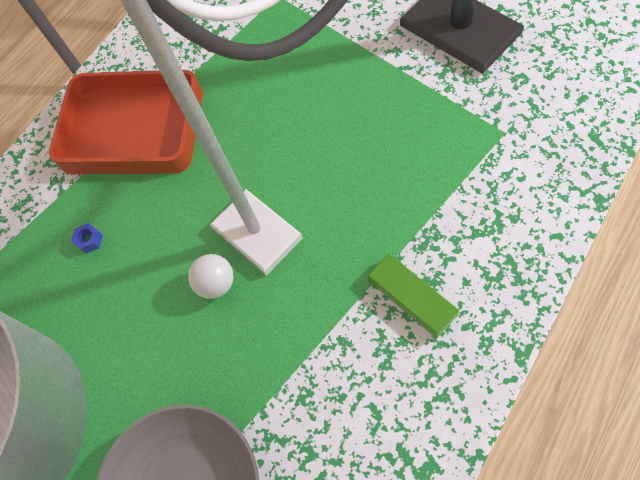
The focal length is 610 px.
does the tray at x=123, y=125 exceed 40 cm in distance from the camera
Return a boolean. True
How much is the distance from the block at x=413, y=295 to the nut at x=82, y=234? Approximately 35.1 cm.
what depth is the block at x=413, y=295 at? Approximately 55.7 cm.
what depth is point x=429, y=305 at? Approximately 55.1 cm.
